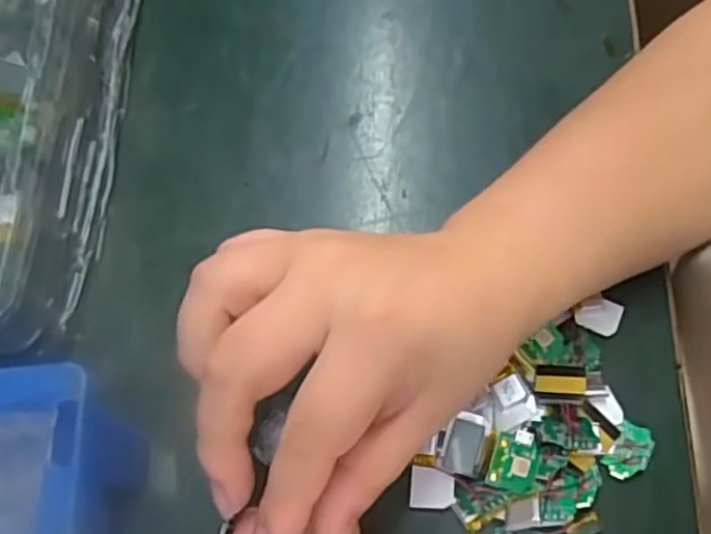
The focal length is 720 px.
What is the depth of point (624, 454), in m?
0.32
